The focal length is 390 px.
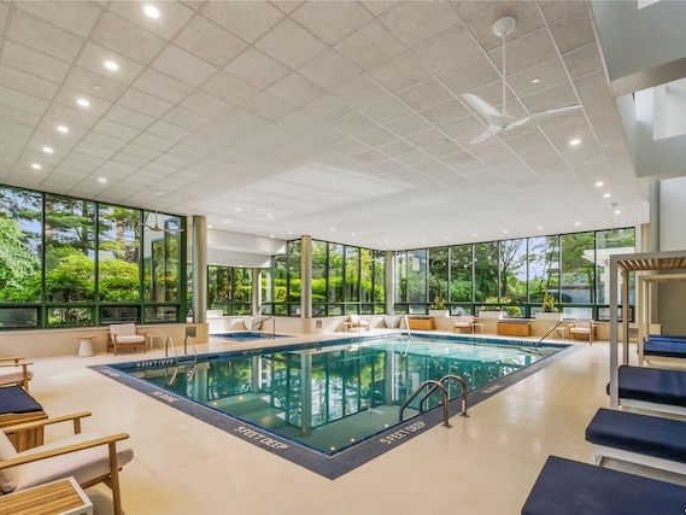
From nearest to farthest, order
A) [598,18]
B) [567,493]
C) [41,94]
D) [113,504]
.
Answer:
[567,493] → [113,504] → [598,18] → [41,94]

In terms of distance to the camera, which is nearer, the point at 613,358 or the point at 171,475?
the point at 171,475

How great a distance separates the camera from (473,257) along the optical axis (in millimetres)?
16352

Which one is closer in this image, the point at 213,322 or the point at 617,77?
the point at 617,77

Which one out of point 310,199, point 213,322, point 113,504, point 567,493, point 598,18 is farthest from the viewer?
point 213,322

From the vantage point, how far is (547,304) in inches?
552

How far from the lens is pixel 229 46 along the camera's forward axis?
3.68 metres

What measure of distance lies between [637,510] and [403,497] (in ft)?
4.62

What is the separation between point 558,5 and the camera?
3.15 meters

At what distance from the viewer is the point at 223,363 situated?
898 centimetres

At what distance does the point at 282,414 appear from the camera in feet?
17.7

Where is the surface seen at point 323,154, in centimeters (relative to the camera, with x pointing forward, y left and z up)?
(636, 31, 165)

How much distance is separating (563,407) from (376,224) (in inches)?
314

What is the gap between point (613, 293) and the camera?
4102 mm

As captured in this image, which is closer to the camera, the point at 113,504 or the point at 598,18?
the point at 113,504

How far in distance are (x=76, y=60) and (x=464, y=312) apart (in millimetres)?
15210

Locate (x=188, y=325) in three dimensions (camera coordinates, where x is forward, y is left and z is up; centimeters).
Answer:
(1102, 432, -189)

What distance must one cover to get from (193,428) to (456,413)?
3.04 m

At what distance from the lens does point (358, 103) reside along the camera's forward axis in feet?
15.5

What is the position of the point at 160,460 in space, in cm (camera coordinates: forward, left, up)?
(342, 158, -176)

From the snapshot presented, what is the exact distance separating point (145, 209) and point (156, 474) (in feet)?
29.0

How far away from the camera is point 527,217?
1118 centimetres

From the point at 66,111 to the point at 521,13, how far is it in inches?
209
